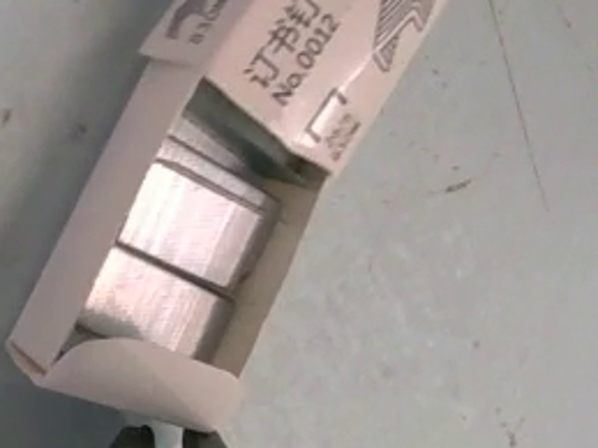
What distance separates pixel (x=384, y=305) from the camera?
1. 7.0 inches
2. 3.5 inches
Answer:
1.
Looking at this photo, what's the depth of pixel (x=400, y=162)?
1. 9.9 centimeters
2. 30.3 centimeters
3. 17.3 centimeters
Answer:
3.
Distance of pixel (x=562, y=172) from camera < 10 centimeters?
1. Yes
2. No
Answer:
2.
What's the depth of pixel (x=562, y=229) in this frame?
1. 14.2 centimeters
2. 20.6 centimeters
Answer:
2.
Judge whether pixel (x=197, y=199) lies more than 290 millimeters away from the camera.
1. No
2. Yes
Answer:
1.
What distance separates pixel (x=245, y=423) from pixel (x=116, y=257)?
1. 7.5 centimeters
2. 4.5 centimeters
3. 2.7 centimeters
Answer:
2.
